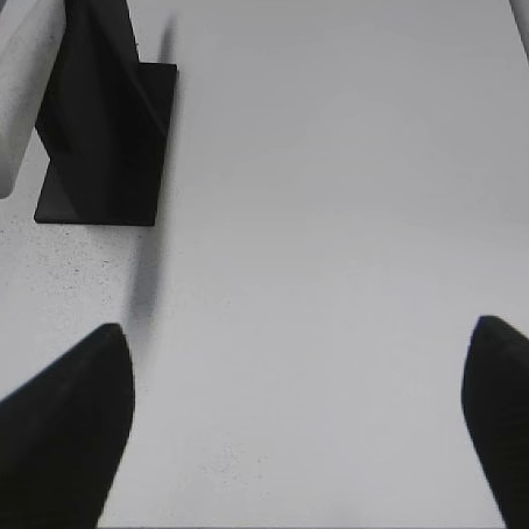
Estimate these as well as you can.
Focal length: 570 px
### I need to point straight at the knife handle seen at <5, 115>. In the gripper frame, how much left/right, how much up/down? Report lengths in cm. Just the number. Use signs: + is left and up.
(+11.9, +2.4)

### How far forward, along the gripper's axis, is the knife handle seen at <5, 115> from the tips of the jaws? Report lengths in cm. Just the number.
14.0

